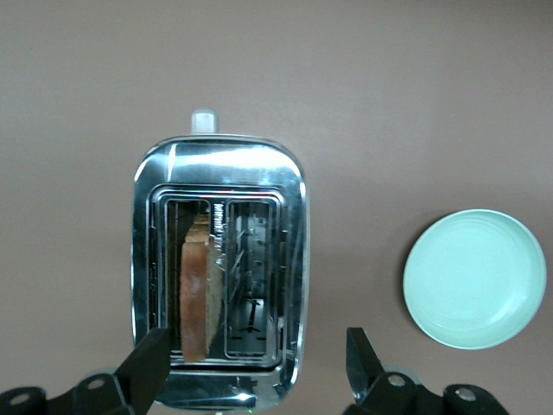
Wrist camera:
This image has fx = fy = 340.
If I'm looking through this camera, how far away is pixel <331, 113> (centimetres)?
It's 45.6 centimetres away.

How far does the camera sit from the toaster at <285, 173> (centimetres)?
Close to 28.1 centimetres.

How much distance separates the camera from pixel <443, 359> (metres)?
That's 0.492 metres.

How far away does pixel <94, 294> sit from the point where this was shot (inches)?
Maybe 18.6 inches.

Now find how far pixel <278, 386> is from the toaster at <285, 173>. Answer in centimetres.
19.1 centimetres or so.

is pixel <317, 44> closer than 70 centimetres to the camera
Yes.

